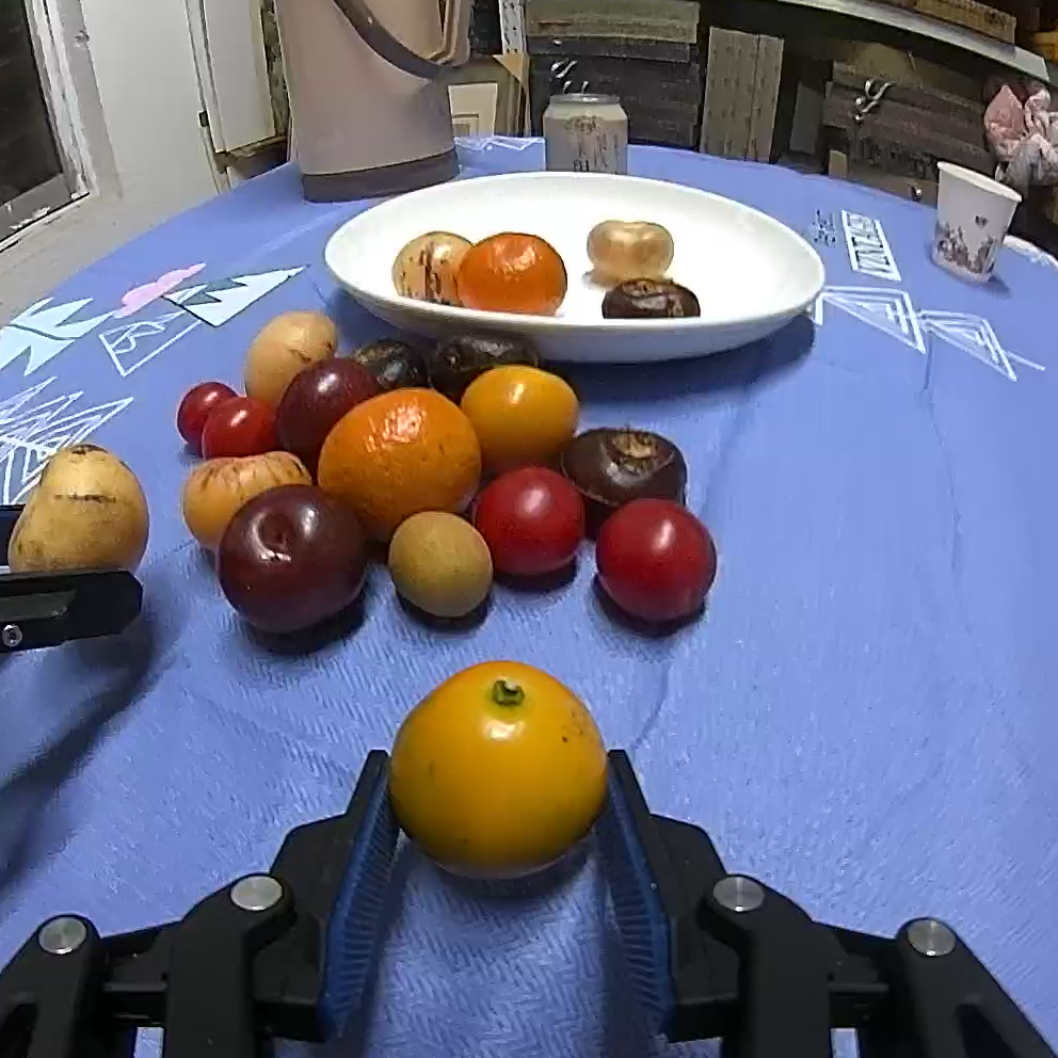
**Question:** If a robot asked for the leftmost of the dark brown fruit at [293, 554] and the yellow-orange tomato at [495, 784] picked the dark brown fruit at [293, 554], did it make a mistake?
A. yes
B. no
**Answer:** B. no

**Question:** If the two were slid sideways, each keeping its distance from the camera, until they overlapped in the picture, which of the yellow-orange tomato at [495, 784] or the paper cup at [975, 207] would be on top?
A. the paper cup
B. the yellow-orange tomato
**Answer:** B. the yellow-orange tomato

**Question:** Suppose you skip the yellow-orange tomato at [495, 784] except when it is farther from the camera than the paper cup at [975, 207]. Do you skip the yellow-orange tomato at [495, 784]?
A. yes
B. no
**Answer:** A. yes

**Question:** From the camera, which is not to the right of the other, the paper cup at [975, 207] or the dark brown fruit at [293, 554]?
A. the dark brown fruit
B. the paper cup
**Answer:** A. the dark brown fruit

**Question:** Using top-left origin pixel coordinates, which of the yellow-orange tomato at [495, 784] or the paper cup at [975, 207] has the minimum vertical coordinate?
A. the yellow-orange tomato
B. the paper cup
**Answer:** B. the paper cup

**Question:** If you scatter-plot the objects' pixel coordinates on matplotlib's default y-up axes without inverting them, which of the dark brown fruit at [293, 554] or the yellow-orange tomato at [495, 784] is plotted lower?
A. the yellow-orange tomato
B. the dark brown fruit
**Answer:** B. the dark brown fruit

